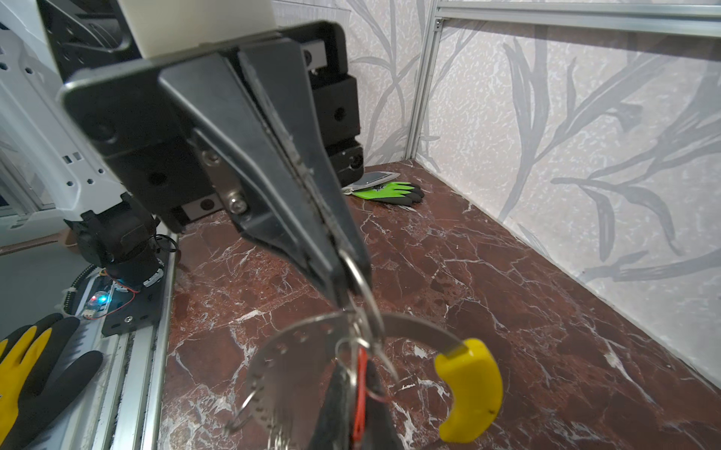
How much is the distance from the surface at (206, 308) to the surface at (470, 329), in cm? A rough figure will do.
43 centimetres
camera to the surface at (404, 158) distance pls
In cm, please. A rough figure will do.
92 centimetres
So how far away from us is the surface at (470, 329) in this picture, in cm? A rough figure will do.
41 centimetres
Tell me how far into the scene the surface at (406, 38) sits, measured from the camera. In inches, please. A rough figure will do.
28 inches
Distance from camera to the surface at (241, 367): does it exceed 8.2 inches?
Yes
